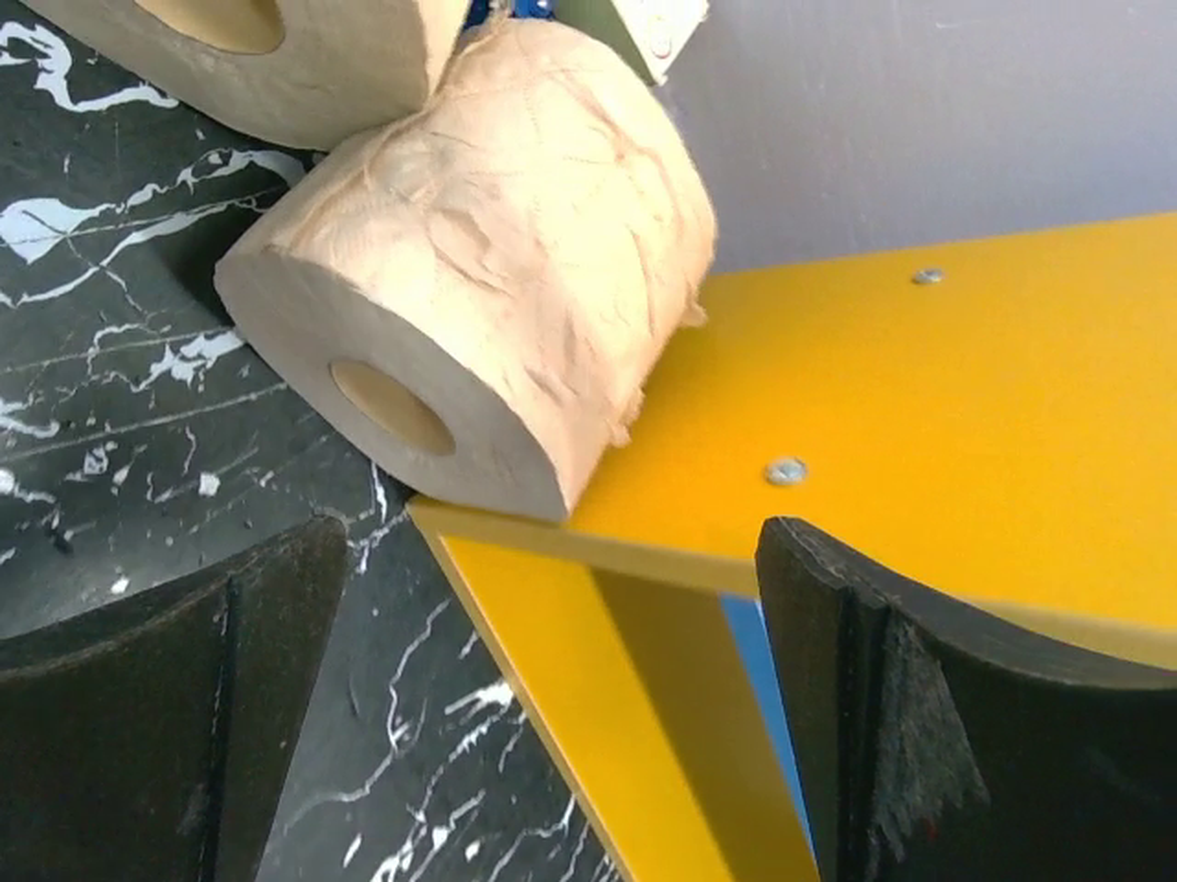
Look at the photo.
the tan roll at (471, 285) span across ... 140 mm
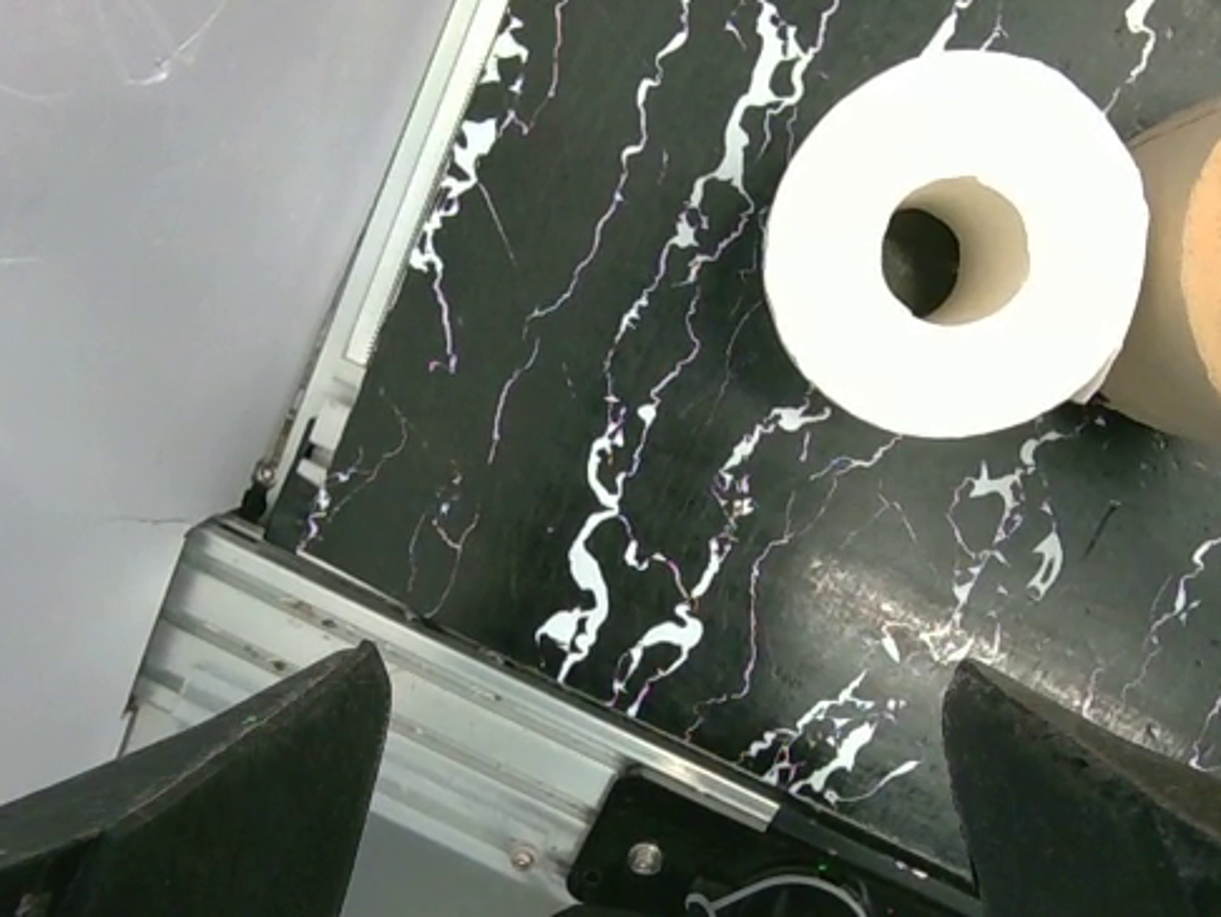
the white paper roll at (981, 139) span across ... 102 mm
